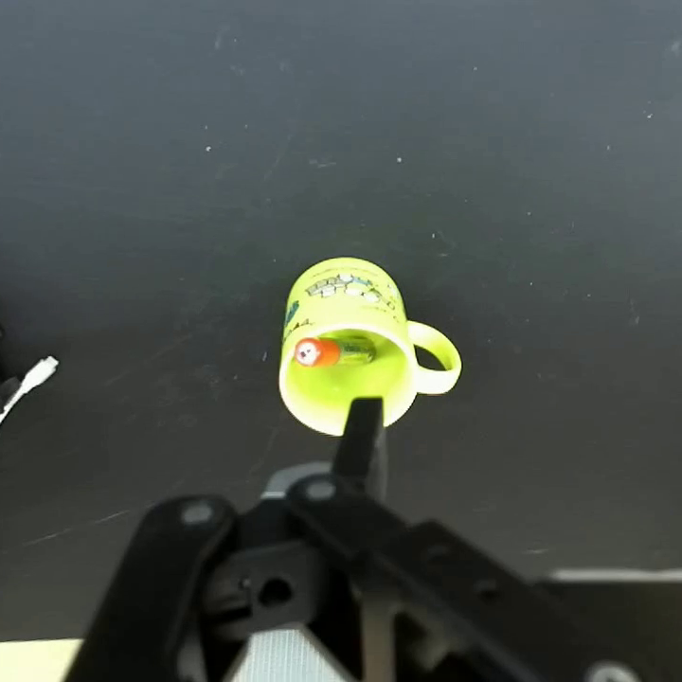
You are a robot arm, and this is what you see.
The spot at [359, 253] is 0 inches above the work surface.
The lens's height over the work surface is 18 inches.
